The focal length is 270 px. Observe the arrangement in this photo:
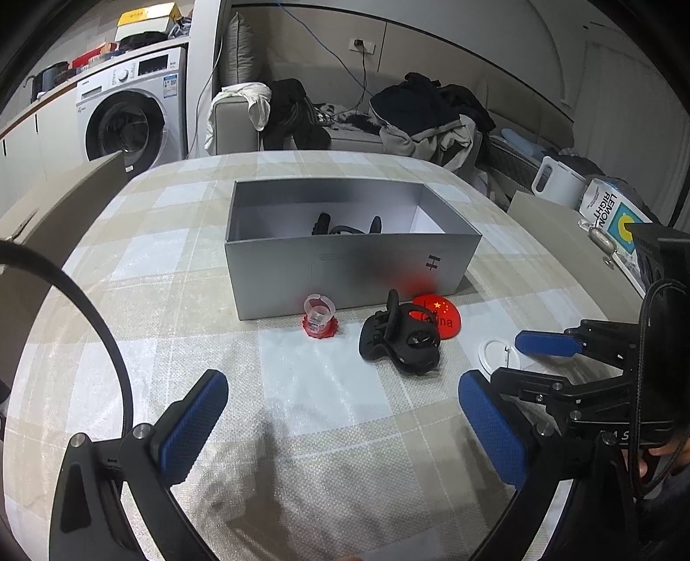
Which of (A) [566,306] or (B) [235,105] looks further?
(B) [235,105]

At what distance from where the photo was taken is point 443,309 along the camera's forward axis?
20.3cm

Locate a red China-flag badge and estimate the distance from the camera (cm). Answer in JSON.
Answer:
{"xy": [443, 314], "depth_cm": 19.8}

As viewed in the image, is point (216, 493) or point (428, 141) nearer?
point (216, 493)

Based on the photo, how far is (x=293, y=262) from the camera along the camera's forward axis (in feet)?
0.517

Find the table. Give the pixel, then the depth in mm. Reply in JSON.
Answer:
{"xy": [167, 268], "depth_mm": 205}

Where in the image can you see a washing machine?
[131, 114]

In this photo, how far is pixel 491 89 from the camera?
1.555 m

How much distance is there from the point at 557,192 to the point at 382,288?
92.4 centimetres

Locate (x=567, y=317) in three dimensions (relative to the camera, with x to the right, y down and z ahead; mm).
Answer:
(257, 38, 233)

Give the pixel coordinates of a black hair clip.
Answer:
(342,226)

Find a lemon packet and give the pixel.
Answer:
[611,211]

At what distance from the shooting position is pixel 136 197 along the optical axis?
30.8 cm

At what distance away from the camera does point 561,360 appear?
18.3 centimetres

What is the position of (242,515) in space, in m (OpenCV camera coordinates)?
(-0.049, 0.110, 0.085)

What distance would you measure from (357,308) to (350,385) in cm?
6.5

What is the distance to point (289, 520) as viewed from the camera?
0.288 ft

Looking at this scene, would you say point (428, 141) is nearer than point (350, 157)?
No

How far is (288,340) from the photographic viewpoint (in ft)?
0.561

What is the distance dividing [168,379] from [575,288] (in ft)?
1.531

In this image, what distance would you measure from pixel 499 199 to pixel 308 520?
1932 millimetres

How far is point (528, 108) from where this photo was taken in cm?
170.7

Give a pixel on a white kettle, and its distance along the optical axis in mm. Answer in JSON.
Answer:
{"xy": [555, 180], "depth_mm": 686}
